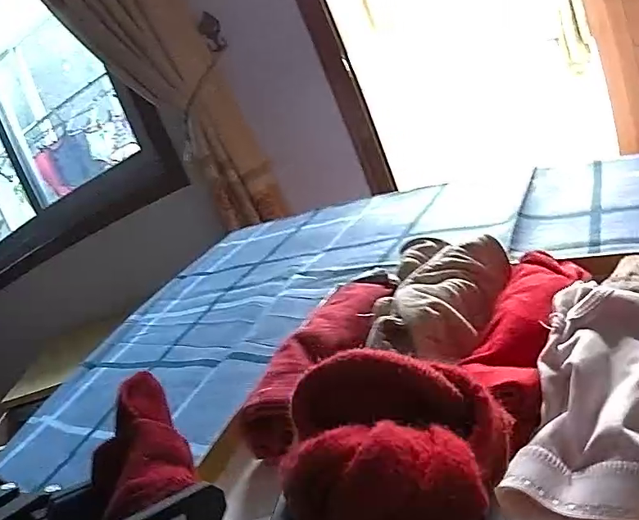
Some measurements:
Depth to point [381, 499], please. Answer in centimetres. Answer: 8.0 centimetres
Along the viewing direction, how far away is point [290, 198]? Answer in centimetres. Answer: 147.5 centimetres
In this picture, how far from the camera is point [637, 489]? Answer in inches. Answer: 5.6 inches
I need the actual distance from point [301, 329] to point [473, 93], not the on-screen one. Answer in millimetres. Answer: 2350 millimetres
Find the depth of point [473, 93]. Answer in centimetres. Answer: 236.3 centimetres
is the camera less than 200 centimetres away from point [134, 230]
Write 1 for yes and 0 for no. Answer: 1
